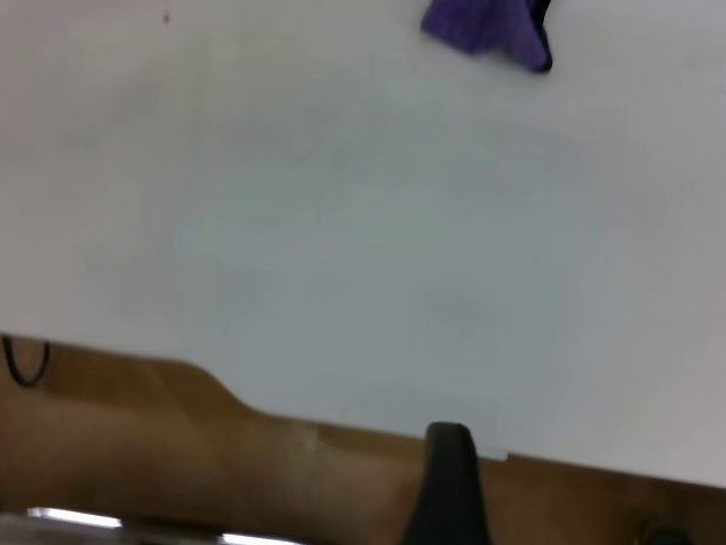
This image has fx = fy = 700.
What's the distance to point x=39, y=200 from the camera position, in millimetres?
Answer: 477 millimetres.
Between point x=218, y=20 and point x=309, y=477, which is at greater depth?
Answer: Point x=309, y=477.
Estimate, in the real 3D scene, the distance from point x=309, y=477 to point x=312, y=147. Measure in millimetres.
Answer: 814 millimetres.
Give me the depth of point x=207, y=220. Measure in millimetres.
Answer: 471 millimetres.
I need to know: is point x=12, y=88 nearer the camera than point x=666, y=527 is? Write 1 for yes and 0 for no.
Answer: 1
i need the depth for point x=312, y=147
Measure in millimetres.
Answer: 481 millimetres.
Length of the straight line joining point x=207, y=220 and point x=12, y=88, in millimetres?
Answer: 172 millimetres.
